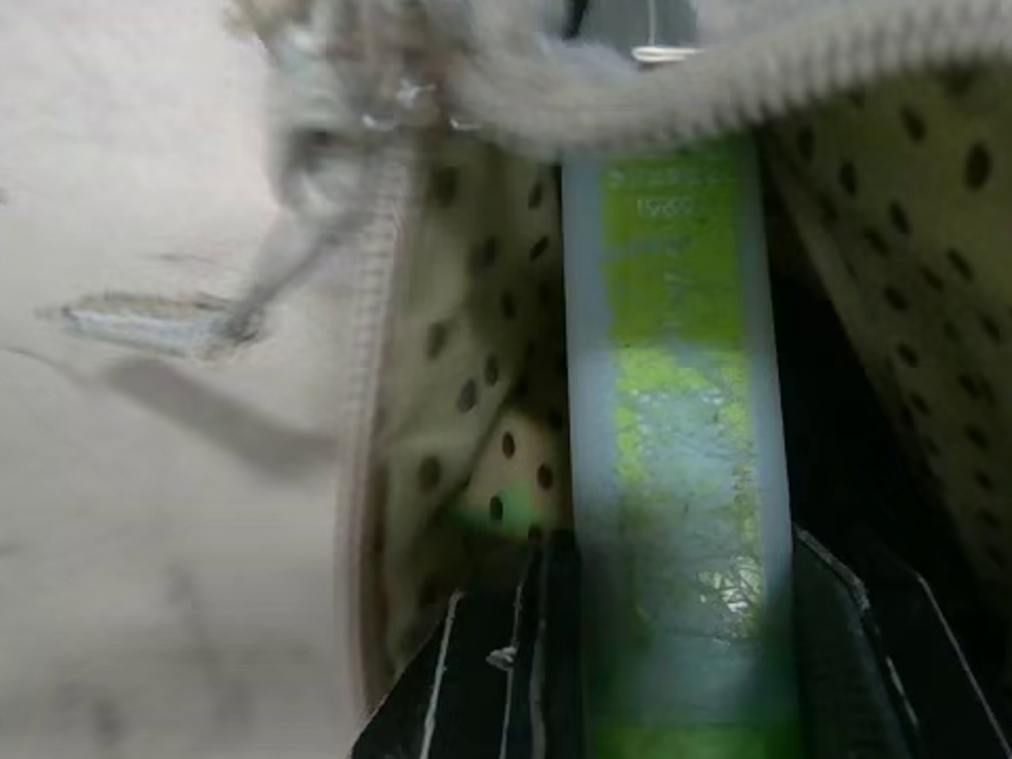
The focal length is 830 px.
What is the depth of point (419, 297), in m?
0.085
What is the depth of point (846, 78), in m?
0.068
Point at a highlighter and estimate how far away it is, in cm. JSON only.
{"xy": [682, 596], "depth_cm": 8.5}
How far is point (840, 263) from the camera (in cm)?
9.5
